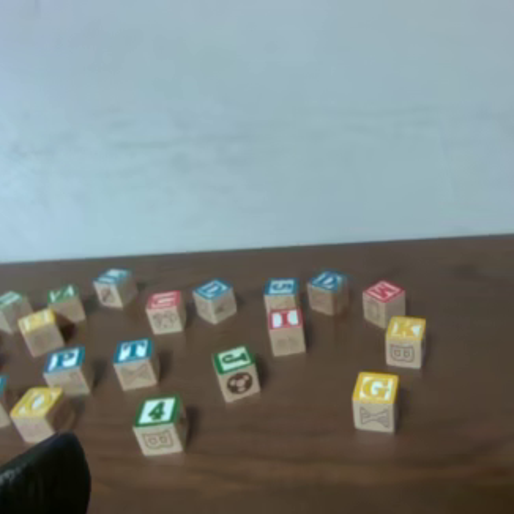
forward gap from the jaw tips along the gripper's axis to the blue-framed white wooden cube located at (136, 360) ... 28 cm
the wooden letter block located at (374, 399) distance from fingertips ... 27 cm
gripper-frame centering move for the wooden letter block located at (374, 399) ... 3 cm to the right, 16 cm down
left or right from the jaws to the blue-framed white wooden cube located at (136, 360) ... left
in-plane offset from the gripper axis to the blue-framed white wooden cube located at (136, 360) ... 16 cm to the left, 16 cm down
